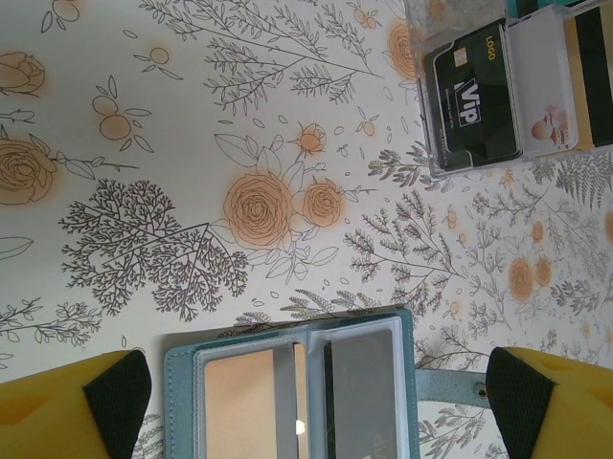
Query: From this vantage point, how far off is the black VIP card at x=473, y=90 in mm?
Result: 257
Query: From this vantage point, how far off is the card holder at x=297, y=388 in mm?
Result: 195
Query: From this vantage point, how far off is the spot at x=4, y=244 in mm?
Result: 142
